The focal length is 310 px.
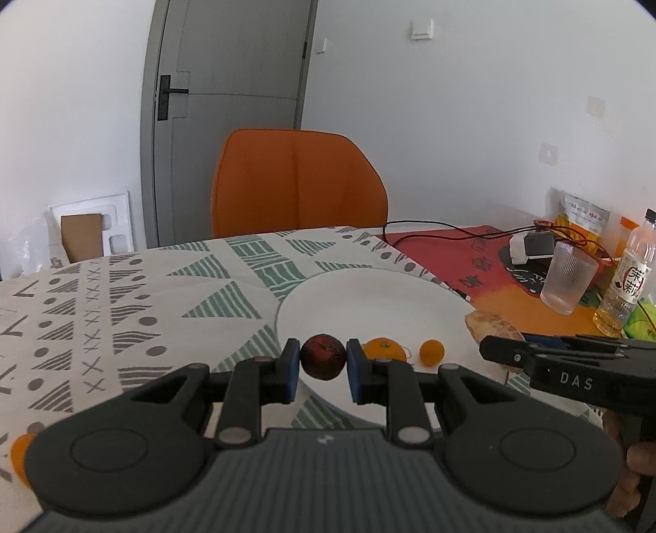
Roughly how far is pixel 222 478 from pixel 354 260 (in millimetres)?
397

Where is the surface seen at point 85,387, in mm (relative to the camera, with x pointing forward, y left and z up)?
(173, 190, -90)

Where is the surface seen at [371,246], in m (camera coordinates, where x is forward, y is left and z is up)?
(0.467, -0.071, 0.043)

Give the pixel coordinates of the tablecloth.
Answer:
[123,312]

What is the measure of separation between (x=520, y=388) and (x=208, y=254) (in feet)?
1.336

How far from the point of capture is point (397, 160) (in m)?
1.071

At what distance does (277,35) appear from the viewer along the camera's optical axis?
125.3 centimetres

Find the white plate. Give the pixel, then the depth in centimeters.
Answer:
(369, 295), 32.1 centimeters

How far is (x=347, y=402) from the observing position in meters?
0.195

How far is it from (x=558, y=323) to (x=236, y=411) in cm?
48.0

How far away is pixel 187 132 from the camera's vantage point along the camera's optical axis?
1.294 metres

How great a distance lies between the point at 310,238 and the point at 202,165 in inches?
48.34

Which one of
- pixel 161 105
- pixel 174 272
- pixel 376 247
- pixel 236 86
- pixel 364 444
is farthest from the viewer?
pixel 236 86

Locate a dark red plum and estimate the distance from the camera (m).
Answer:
[323,357], 0.133 m

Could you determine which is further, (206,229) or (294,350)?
(206,229)

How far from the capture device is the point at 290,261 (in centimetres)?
39.7

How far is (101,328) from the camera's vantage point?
236 millimetres

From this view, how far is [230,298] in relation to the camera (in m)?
0.313

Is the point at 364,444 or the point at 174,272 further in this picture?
the point at 174,272

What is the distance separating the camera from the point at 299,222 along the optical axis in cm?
77.6
